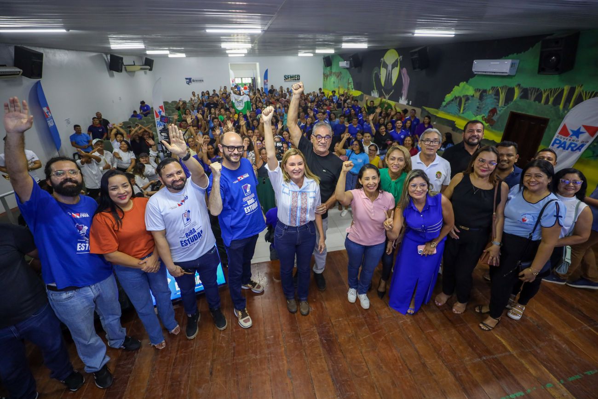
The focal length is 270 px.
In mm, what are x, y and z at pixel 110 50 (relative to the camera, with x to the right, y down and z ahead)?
(-6164, -4865, 8953)

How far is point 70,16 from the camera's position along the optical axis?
3.37m

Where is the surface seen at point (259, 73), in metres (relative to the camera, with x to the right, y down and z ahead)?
(-2.96, -9.37, 20.39)

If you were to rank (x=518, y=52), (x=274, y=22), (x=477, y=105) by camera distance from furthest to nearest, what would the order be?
(x=477, y=105), (x=518, y=52), (x=274, y=22)

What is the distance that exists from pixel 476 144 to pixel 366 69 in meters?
12.2

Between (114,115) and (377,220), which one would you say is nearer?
(377,220)

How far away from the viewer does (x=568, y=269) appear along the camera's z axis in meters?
3.27

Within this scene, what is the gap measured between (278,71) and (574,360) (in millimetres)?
20673

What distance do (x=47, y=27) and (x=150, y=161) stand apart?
8.04 feet

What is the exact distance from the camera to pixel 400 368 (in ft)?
7.52

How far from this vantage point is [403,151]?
2691 millimetres

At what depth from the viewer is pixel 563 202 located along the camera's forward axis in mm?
2387

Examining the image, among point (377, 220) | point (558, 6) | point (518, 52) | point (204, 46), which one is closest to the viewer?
point (377, 220)

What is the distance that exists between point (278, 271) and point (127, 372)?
5.75 feet

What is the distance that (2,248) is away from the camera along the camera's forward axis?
68.7 inches

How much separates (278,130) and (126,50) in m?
6.58

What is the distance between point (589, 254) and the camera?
3070mm

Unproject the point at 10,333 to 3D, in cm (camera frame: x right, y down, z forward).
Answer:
(-193, 90, 183)

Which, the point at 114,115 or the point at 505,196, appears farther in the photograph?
the point at 114,115

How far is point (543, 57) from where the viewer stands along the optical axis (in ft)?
16.8

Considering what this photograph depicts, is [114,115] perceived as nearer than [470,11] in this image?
No

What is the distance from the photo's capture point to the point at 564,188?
2377 mm

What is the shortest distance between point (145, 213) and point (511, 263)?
9.99 ft
